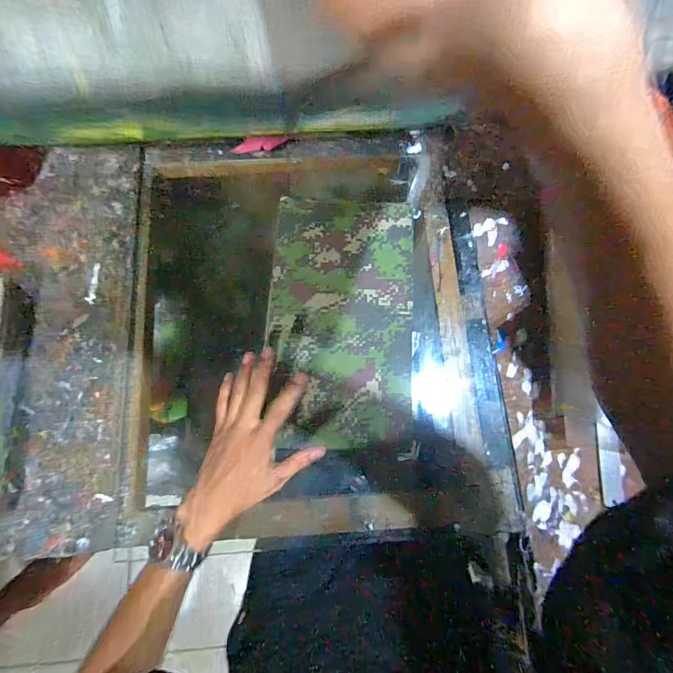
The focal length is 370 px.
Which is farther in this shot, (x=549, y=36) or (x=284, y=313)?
(x=284, y=313)

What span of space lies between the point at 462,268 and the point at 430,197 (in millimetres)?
126

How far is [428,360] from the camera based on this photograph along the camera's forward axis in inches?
20.99

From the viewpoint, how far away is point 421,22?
11.9 cm

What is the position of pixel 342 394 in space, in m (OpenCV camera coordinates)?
(0.009, 0.080, 0.509)

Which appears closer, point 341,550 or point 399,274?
point 341,550

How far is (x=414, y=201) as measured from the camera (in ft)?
1.924

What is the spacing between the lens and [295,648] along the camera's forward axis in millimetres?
429

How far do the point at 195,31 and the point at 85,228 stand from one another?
1.091 feet

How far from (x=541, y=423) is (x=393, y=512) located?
236 millimetres

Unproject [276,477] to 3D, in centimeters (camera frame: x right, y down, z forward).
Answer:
(-6.6, 15.7, 41.2)

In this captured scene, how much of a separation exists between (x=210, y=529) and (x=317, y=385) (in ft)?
0.687

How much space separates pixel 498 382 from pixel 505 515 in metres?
0.174

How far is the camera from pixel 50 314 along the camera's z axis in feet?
1.732

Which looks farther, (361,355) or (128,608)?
(361,355)

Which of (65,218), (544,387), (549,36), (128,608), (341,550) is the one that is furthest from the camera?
(65,218)

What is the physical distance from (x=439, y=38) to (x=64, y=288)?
0.602 m

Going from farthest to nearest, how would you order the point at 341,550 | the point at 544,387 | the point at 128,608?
1. the point at 544,387
2. the point at 341,550
3. the point at 128,608

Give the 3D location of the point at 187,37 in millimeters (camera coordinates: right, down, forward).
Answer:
(-218, -438, 546)

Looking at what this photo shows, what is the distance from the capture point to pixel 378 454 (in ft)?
1.624

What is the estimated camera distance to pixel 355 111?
599 mm

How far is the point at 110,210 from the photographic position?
57.9 cm

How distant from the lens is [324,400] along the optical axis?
0.506m
